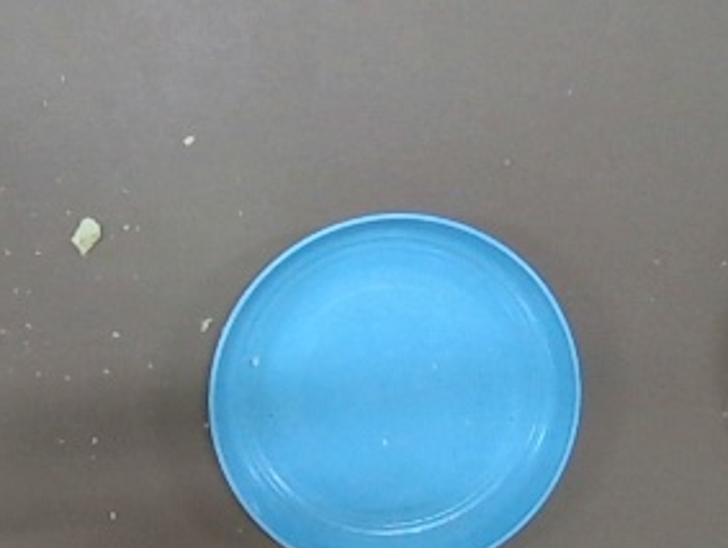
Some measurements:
does the camera sit more than 20 centimetres from point <266, 402>
Yes or no?
Answer: yes
Along the viewing direction, how far away is point <335, 526>?
Answer: About 55.8 centimetres.
What distance is point <580, 510> from the camera at?
Answer: Approximately 58.5 centimetres.
What is the distance between point <266, 402> and point <302, 14>, measured point to point?
Answer: About 21.0 centimetres.
